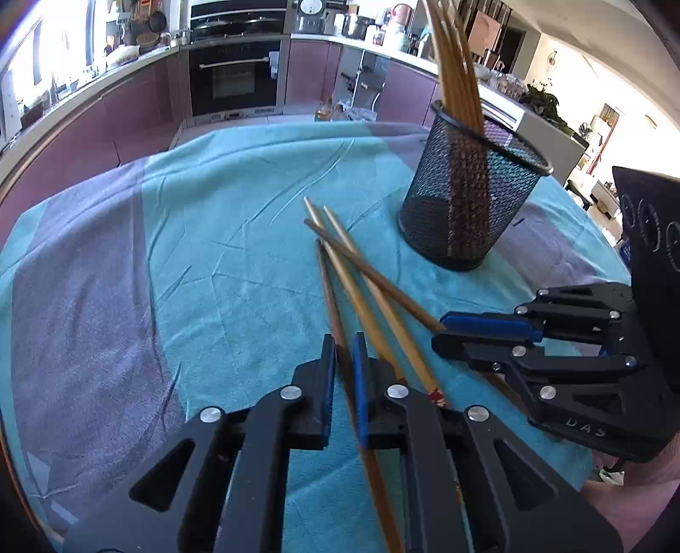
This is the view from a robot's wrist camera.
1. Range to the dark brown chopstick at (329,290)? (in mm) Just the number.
148
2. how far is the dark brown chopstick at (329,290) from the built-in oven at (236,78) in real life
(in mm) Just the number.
2274
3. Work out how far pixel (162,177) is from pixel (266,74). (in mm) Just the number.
2156
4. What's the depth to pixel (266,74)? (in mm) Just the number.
1606
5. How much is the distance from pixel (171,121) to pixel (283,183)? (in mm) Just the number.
1983
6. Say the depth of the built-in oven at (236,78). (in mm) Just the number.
1541
